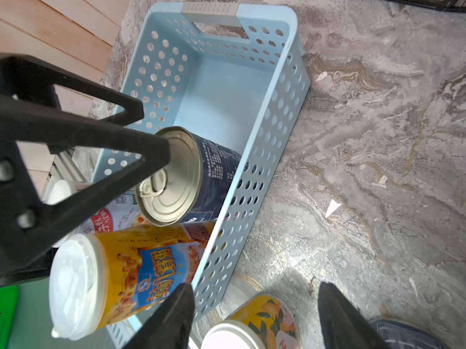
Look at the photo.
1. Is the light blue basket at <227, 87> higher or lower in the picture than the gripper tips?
higher
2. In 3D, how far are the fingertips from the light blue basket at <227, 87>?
258 mm
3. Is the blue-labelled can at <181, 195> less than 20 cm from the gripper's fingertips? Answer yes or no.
yes
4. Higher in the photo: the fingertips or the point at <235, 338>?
the fingertips
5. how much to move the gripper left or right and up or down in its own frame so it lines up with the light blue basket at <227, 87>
45 mm left; 60 mm up
